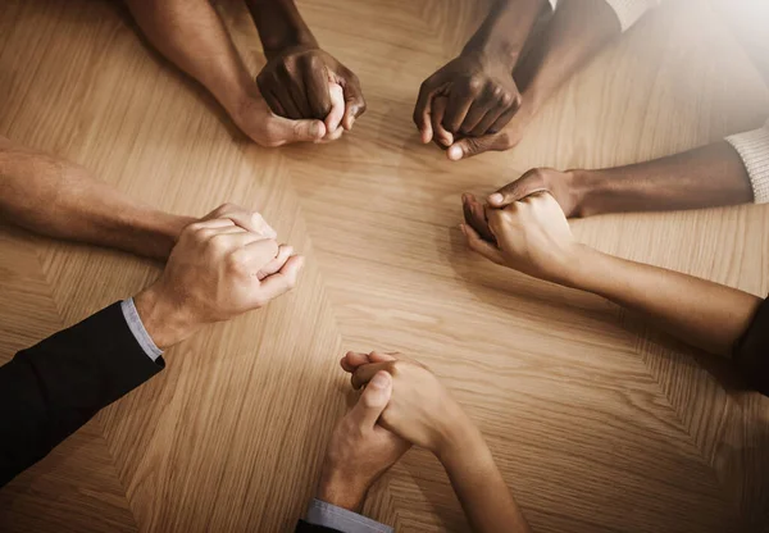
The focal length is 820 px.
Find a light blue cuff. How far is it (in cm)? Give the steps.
Position in the image: (140, 329)
Edges: (123, 300), (155, 359)
Size in pixels = √((155 − 123)² + (359 − 300)²) = 67 px
Real size ≈ 6.5 cm
Depth = focal length × real size / size in pixels = 820 × 6.5 / 67 = 79.6 cm
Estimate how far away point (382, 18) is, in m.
0.959
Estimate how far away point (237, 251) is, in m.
0.789
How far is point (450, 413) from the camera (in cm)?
80.8
